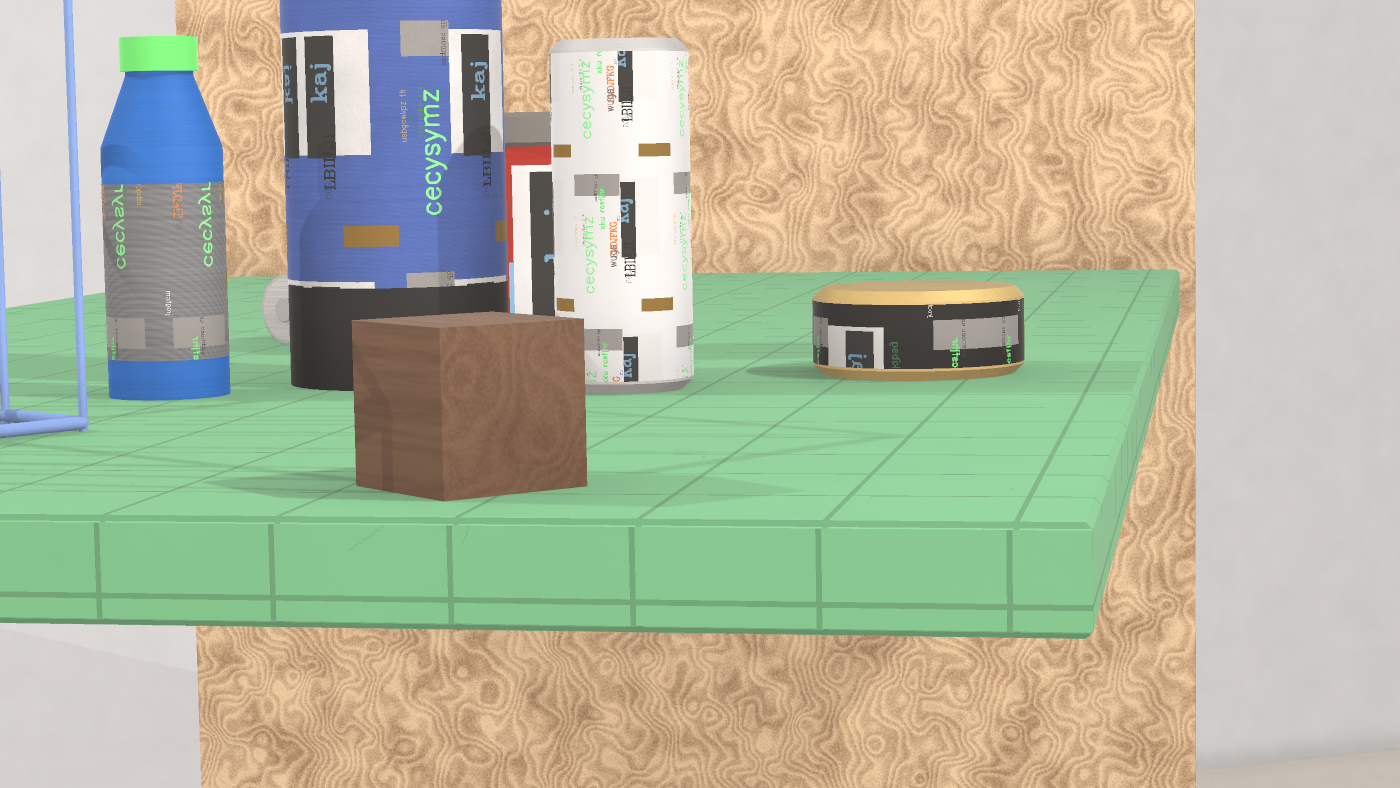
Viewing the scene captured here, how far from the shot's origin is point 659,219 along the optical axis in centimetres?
110.2

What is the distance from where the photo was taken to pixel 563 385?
0.821 m

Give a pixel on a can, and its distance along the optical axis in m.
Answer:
[918, 330], 1.137 m

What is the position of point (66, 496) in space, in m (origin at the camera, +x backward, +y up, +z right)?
(-0.826, -0.029, -0.179)

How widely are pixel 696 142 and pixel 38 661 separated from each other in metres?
2.092

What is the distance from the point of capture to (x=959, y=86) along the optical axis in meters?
1.941

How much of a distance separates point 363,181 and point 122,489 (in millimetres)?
313

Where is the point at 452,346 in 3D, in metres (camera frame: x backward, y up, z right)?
(-0.798, 0.013, -0.068)

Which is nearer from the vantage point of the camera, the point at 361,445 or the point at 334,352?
the point at 361,445

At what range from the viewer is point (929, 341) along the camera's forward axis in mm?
1137

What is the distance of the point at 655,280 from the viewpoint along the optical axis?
110.3 cm

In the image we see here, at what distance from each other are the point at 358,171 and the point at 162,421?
0.485 ft

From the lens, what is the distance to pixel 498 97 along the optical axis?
1160mm

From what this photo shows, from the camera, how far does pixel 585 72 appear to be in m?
1.096

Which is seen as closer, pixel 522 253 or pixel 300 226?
pixel 300 226

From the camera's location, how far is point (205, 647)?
2.073 m

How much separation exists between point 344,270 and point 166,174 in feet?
0.258

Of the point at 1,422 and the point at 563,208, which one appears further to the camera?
the point at 563,208

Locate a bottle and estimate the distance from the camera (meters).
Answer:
(164, 230), 1.108 meters
